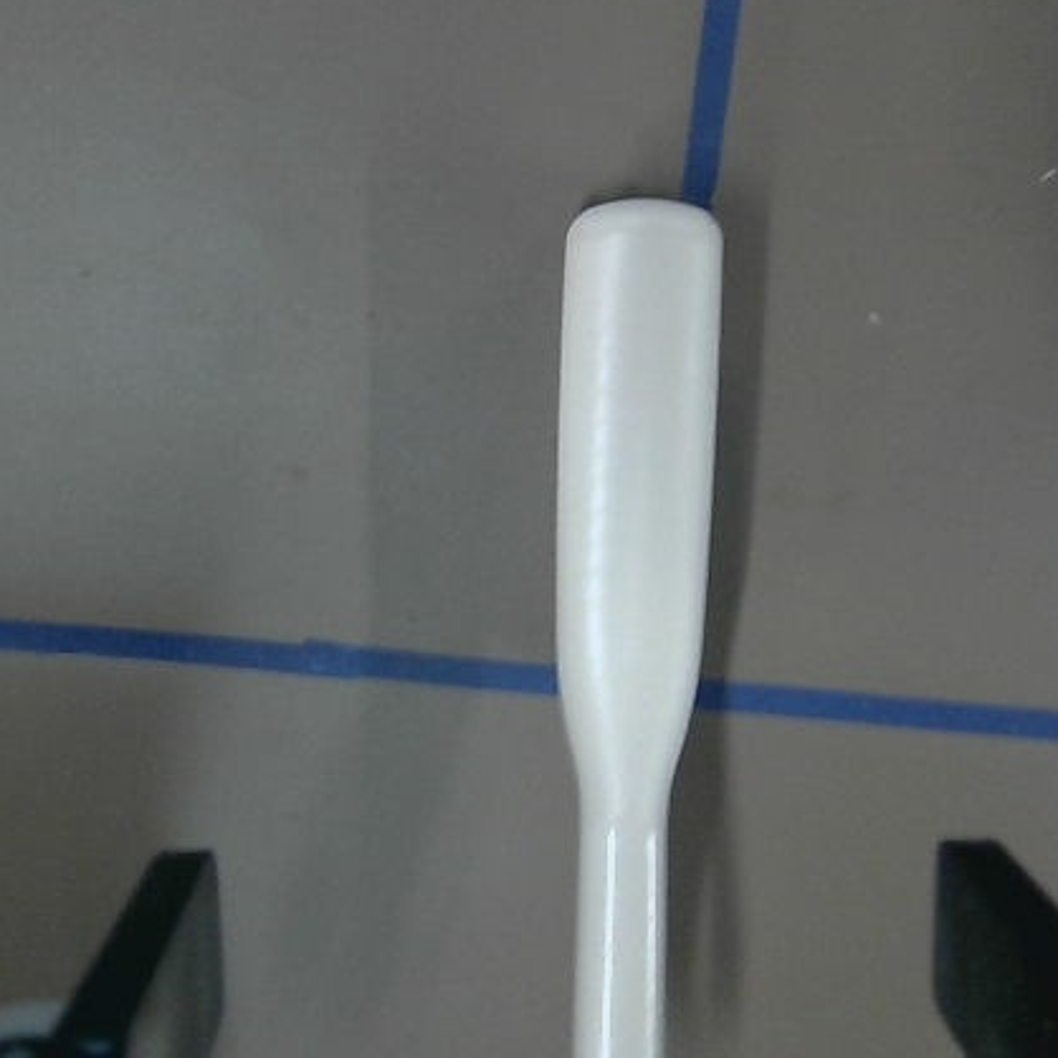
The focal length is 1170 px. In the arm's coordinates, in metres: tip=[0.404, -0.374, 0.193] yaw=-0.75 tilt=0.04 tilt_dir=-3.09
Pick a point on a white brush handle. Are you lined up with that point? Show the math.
White brush handle: at (641, 259)
Spot straight below the gripper: (552, 609)
Gap right in the image ≈ 0.022 m
Gap up in the image ≈ 0.088 m
Image right, in the arm's axes = (cos(yaw), sin(yaw)) = (cos(-0.75), sin(-0.75)) = (0.732, -0.682)
Image up, in the arm's axes = (-sin(yaw), cos(yaw)) = (0.682, 0.732)
Move = gap right × image right + gap up × image up = 0.022 × (0.732, -0.682) + 0.088 × (0.682, 0.732) = (0.076, 0.049) m
Target = tip + move = (0.404, -0.374) + (0.076, 0.049) = (0.480, -0.325) m
Distance to move = √(0.076² + 0.049²) = 0.090 m
Lined up (within 0.02 m)? 0.090 ≥ 0.02, so no
